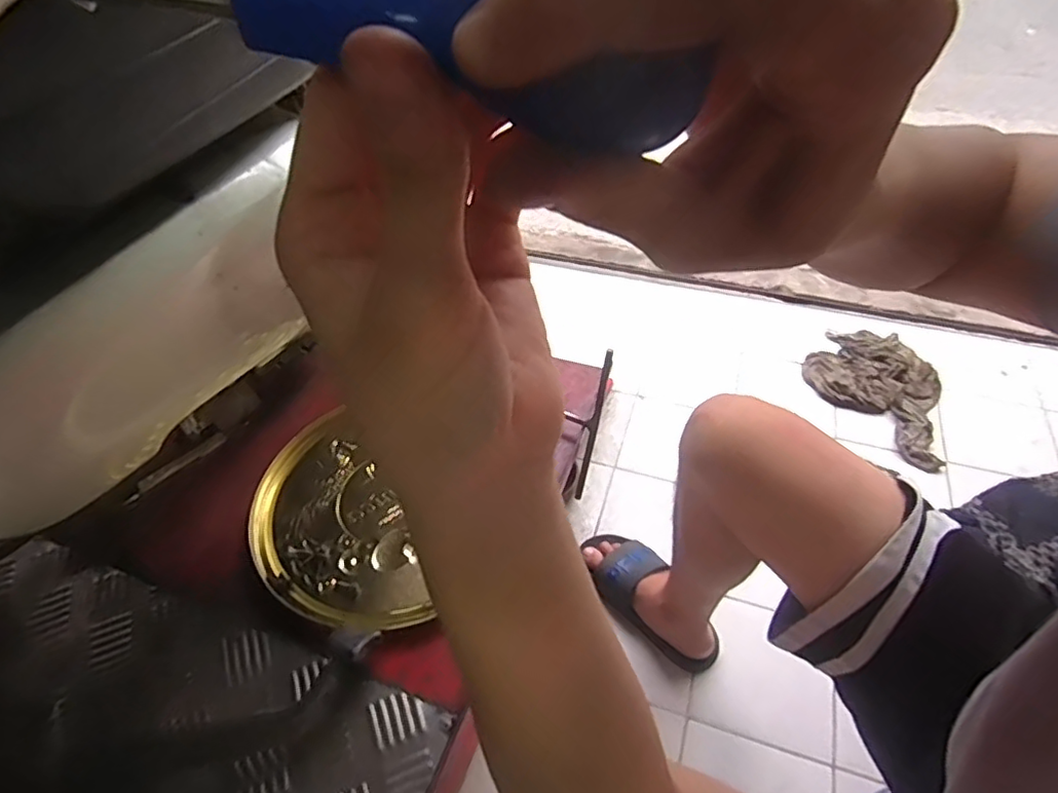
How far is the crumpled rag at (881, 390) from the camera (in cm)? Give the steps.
Edge pixels: (805, 359), (945, 466)
True span ≈ 35.6 cm
Span in pixels = sqrt((945 - 805)^2 + (466 - 359)^2) = 176 px
Focal length ≈ 600 px
Distance = focal length * true span / span in pixels = 600 * 35.6 / 176 = 121.4 cm
